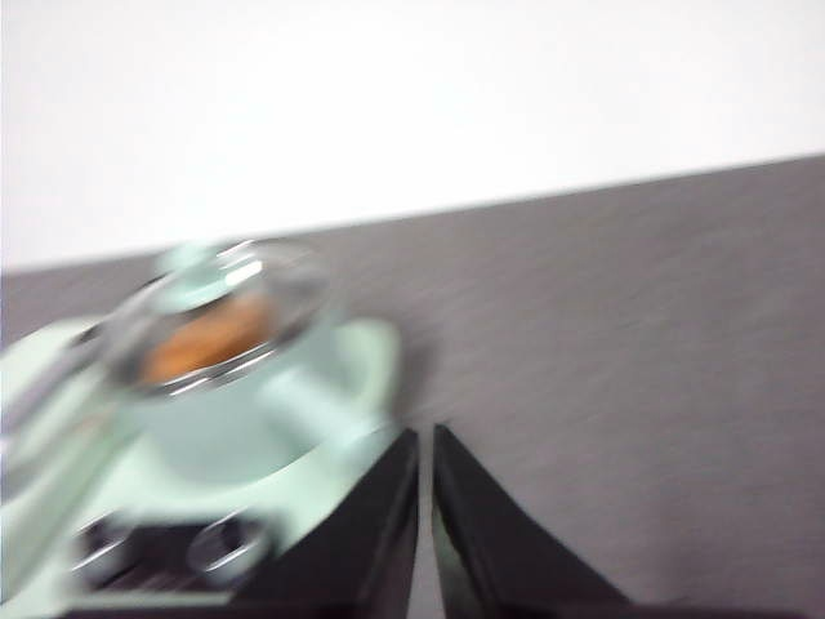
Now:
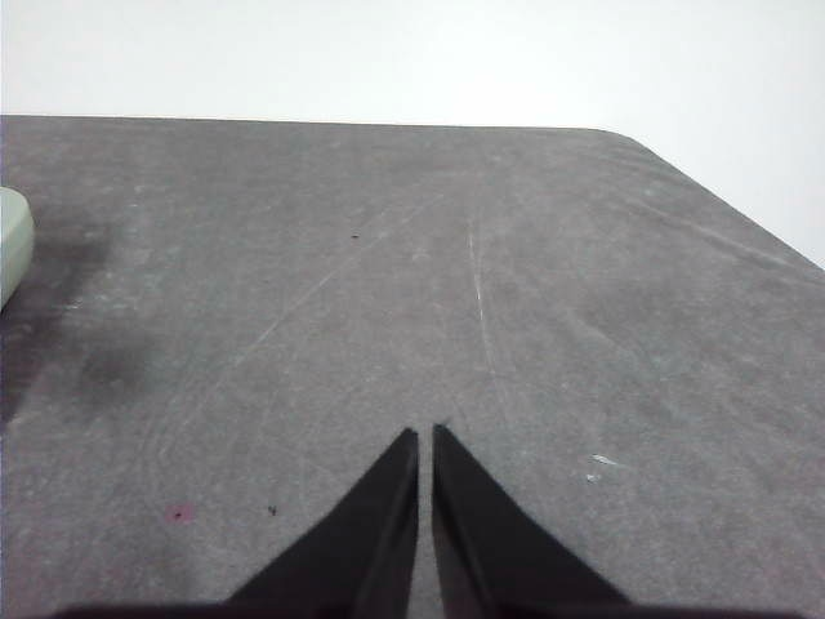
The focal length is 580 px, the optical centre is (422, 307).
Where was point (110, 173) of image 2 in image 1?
[425, 274]
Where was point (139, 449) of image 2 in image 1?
hidden
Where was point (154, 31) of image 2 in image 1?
[443, 143]
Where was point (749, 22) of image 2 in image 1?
out of view
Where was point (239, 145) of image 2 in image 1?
[516, 229]
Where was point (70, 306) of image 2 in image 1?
[423, 405]
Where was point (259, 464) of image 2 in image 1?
hidden
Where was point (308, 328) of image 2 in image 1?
[600, 426]
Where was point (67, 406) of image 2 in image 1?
hidden
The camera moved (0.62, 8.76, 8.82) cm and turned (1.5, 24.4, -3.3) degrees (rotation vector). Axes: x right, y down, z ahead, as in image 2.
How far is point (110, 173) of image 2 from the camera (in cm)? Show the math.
Same point in image 1: (425, 274)
Lens distortion: small
With the camera's turn undone = (425, 274) rotated by (-1.5, -24.4, 3.3) degrees = (165, 280)
Disparity in y = 280 − 173 = 107 px
Pixels from centre = 280 − 307 = -27 px
Depth = (focal length × move down − pixels from centre × move ahead) / disparity = (580 × 8.76 − (-27) × 8.82) / 107 = (5080.8 − (-238.14)) / 107 = 5318.94 / 107 = 49.7 cm
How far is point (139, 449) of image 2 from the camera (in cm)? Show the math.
Same point in image 1: hidden, so can't triangulate
Estimated depth ≈ 26.2 cm
